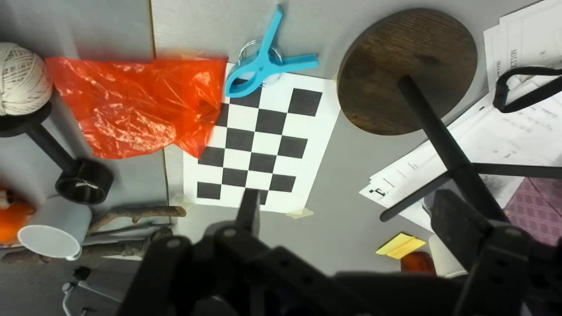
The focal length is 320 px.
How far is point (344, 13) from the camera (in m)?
0.360
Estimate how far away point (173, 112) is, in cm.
42.5
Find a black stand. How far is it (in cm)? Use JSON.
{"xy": [84, 181], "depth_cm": 48.8}
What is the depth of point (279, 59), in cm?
39.2
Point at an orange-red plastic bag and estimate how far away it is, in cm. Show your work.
Position in the image: (145, 105)
Endpoints: (69, 107), (220, 109)
Apparent span = √((220 − 69)² + (109 − 107)²) = 151 px
True span ≈ 19.2 cm
Depth = focal length × true span ÷ apparent span = 320 × 19.2 ÷ 151 = 40.7 cm
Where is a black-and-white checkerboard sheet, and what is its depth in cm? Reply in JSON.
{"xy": [262, 156], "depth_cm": 50.1}
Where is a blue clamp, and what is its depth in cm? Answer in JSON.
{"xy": [262, 64], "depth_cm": 38.1}
